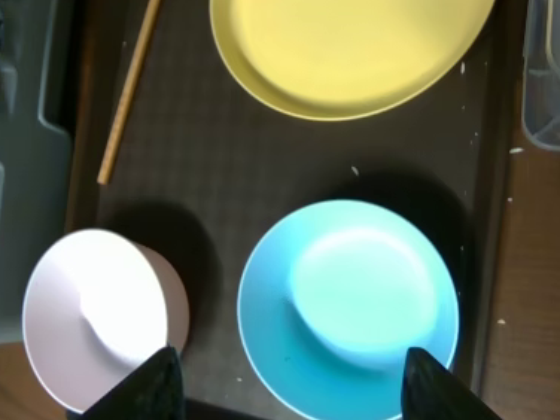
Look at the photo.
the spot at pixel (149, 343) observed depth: 35.0 cm
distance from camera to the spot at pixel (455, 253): 28.4 cm
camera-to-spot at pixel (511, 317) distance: 27.1 cm
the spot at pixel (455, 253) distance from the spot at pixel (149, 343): 22.0 cm
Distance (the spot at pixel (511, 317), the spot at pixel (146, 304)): 24.2 cm
